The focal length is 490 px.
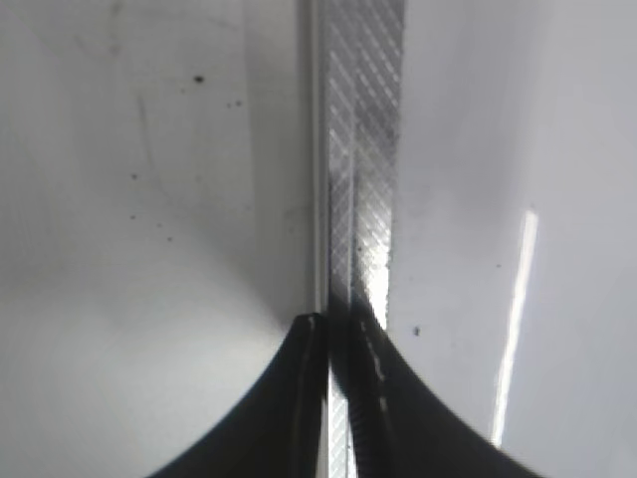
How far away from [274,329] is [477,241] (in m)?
0.057

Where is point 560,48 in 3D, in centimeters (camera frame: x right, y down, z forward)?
(5.5, -3.9, 11.1)

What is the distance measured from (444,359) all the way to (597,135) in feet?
0.232

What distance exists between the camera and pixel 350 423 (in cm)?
10.1

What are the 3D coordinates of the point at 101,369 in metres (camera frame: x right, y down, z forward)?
(-0.054, 0.036, 0.121)

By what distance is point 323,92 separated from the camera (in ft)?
0.338

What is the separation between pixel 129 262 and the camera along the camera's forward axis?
0.113 metres

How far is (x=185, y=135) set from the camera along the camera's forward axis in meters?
0.105

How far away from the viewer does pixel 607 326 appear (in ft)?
0.481

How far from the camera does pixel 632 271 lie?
5.54 inches

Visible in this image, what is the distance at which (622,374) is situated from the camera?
15.6cm

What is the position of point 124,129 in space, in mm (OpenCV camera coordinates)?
(-40, -19, 102)

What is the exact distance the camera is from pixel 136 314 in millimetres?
118

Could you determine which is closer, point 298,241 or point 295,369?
point 295,369

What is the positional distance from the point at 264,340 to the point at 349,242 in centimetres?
3.7

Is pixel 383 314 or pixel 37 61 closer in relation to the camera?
pixel 37 61

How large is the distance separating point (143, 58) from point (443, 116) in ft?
0.214

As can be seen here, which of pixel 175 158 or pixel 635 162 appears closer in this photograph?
pixel 175 158

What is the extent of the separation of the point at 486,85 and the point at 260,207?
0.058 meters

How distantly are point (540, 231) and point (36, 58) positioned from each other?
0.400 ft

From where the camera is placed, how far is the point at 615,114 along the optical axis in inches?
4.74
